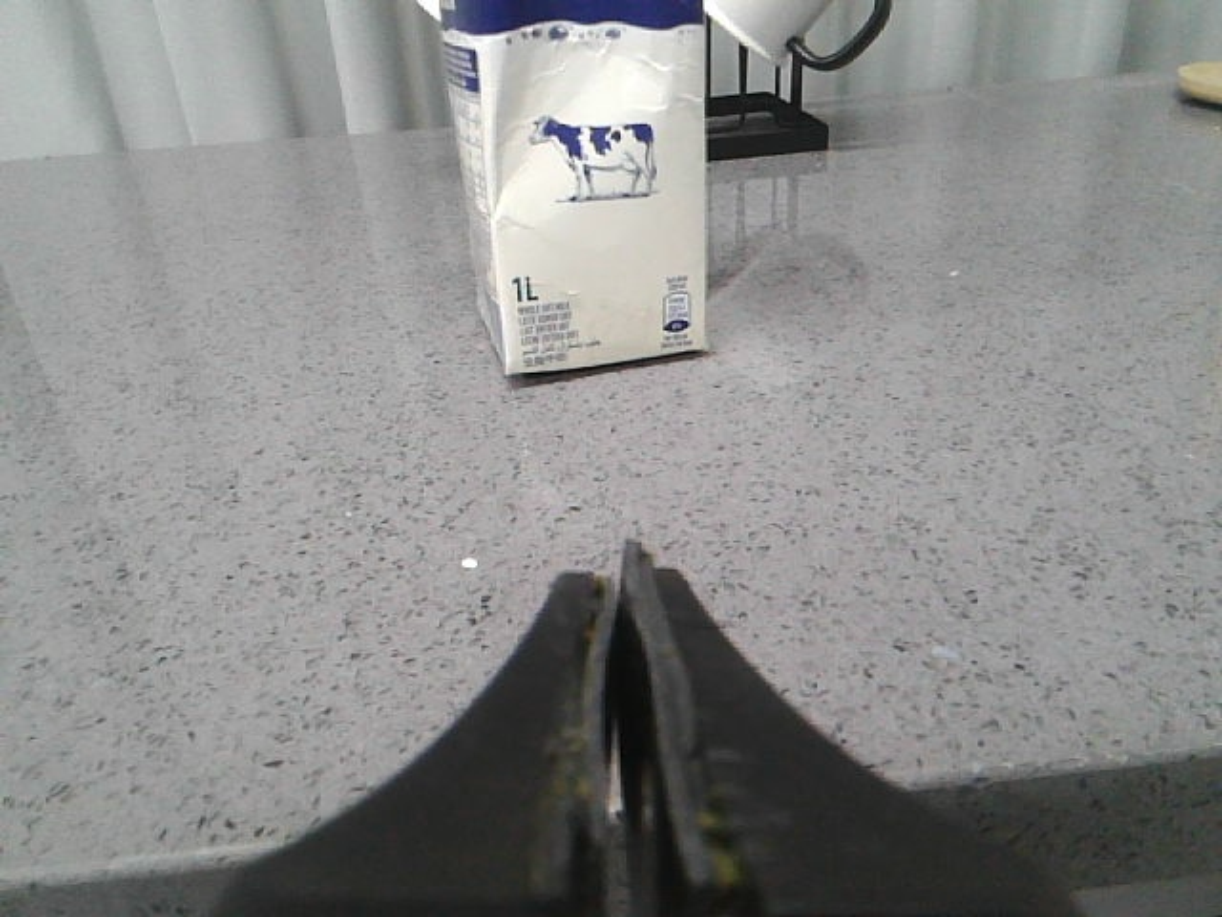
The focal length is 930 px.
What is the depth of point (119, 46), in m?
0.698
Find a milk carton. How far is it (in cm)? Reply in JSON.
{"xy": [575, 94], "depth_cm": 28.2}
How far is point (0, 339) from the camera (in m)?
0.395
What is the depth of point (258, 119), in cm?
71.9
